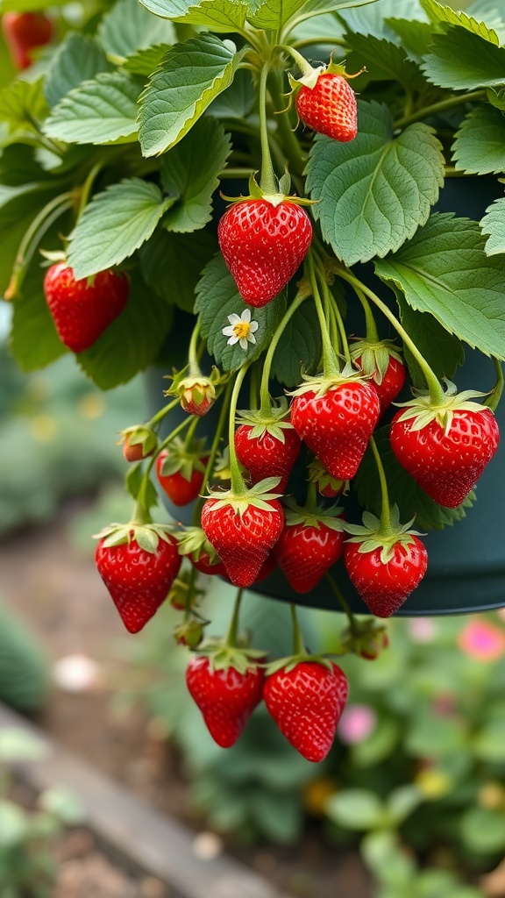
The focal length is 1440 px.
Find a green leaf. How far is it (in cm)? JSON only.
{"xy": [374, 184], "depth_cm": 50.4}
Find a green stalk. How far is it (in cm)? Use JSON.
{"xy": [403, 335], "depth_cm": 47.4}
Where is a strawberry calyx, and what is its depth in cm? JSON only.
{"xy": [439, 408], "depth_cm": 48.1}
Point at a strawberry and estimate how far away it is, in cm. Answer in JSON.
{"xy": [444, 444], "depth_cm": 47.1}
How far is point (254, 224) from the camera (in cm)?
46.7
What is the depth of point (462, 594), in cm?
55.5
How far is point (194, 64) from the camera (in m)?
0.48
